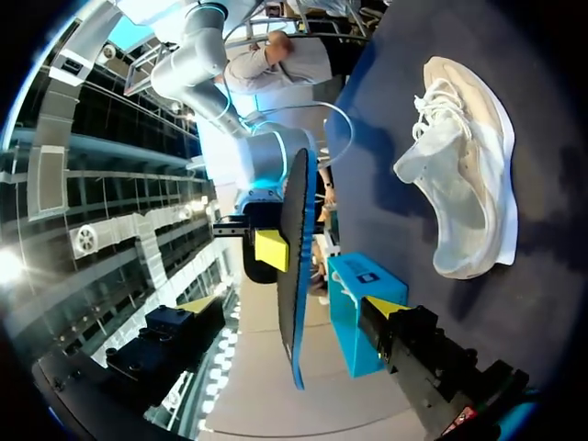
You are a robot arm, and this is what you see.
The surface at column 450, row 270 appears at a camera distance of 14.1 cm.
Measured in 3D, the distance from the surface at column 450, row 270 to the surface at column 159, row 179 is 657.4 cm.
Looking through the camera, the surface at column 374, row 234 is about 58.7 cm away.
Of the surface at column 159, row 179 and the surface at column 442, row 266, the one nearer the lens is the surface at column 442, row 266.
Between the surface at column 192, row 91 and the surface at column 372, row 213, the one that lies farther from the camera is the surface at column 372, row 213.
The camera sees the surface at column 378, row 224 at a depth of 55.3 cm.
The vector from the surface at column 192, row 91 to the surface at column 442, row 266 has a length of 57.2 cm.
